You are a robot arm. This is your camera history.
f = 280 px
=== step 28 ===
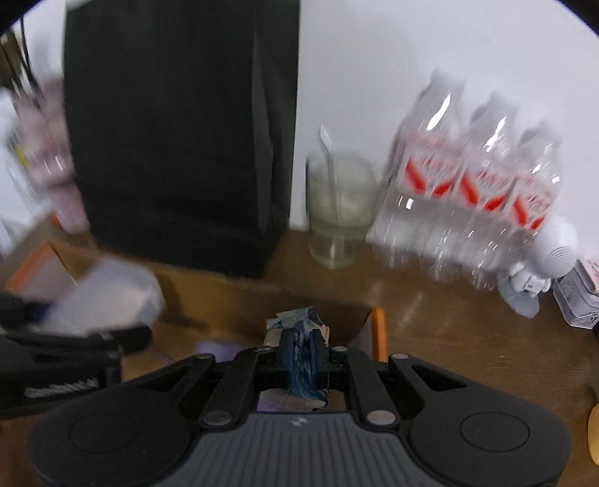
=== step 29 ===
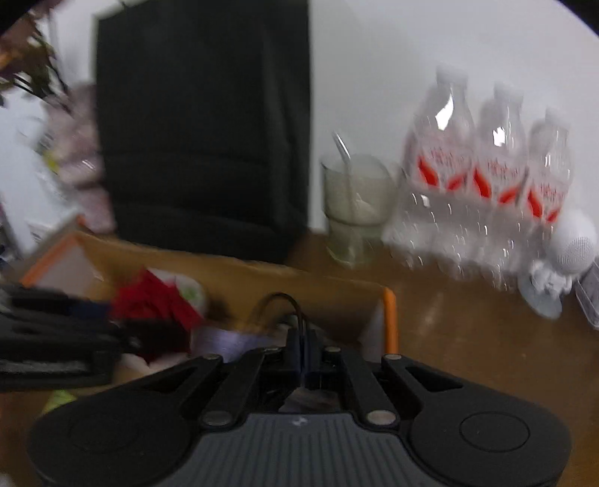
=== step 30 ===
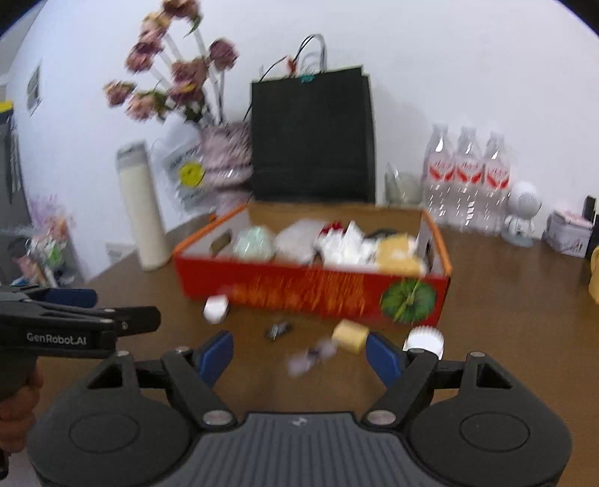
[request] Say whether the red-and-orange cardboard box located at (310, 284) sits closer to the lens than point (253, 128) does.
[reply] yes
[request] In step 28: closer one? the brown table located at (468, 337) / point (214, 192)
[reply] It looks like point (214, 192) is nearer.
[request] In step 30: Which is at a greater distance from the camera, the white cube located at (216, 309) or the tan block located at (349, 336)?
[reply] The white cube is further away.
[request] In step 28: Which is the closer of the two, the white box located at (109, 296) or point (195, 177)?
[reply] Looks like the white box located at (109, 296).
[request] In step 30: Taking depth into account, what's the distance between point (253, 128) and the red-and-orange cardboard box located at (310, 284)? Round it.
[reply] roughly 0.40m
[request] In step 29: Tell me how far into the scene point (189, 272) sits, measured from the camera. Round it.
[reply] I'd estimate 0.22m.
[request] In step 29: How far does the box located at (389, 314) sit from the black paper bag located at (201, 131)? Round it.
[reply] Roughly 0.21m.
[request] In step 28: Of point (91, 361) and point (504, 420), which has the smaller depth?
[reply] Point (504, 420), I think.
